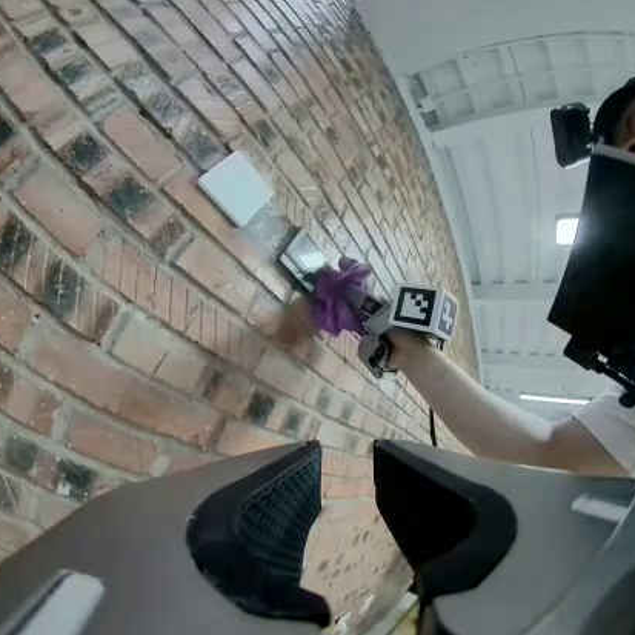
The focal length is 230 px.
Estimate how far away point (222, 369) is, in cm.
29.8
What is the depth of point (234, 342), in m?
0.313
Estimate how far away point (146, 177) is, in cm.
20.9
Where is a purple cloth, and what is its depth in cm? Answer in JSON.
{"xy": [335, 315], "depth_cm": 41.6}
